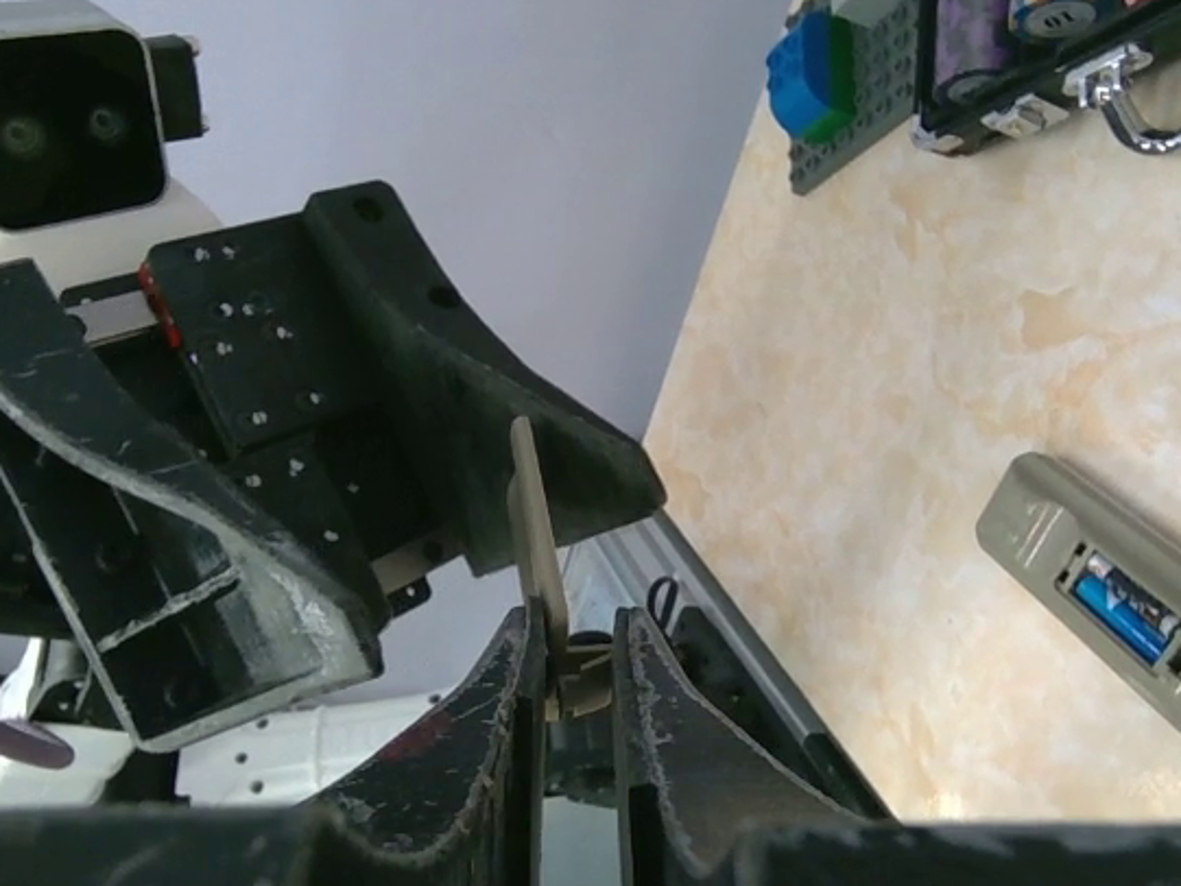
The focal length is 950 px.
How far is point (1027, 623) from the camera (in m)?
0.410
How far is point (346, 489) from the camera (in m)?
0.223
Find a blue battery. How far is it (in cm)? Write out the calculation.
Position in the image: (1114, 596)
Endpoints: (1081, 572), (1168, 645)
Size in pixels = √((1168 - 1081)² + (645 - 572)²) = 114 px
Physical size ≈ 4.1 cm
Depth = focal length × physical size / size in pixels = 950 × 4.1 / 114 = 34.2 cm
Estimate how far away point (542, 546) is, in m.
0.154
